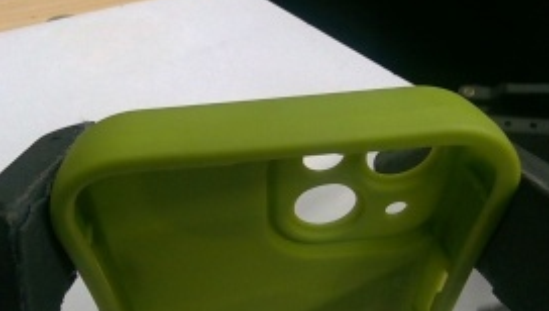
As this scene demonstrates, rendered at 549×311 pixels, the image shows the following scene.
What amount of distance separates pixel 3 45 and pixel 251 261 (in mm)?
342

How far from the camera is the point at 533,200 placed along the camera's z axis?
7.8 centimetres

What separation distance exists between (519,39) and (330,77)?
1.720ft

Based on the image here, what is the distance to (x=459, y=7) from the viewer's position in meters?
0.87

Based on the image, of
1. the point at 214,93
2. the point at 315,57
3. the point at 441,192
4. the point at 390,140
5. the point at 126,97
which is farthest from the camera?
the point at 315,57

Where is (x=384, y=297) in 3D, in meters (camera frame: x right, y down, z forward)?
(0.024, 0.032, 0.103)

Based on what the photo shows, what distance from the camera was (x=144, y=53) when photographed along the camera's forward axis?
38.7cm

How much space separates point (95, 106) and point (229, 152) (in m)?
0.29

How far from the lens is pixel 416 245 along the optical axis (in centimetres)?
9.5

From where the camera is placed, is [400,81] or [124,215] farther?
[400,81]

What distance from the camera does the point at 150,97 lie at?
0.35 metres

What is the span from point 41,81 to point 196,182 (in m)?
0.30

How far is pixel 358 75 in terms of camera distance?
48.4 cm

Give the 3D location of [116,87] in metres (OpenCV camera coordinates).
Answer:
(-0.128, -0.055, 0.341)

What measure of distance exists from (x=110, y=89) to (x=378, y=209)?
0.30 metres

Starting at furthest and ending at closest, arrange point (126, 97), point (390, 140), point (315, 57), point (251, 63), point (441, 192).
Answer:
point (315, 57) > point (251, 63) > point (126, 97) > point (441, 192) > point (390, 140)

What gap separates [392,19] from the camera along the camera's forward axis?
3.214 feet

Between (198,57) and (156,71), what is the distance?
0.05 m

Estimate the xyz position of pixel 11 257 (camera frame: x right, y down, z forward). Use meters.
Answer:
(-0.040, 0.016, 0.064)

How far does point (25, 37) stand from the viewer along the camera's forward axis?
1.144ft

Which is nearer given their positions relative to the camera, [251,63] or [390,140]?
[390,140]

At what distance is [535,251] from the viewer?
79 mm

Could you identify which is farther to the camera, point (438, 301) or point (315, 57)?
point (315, 57)
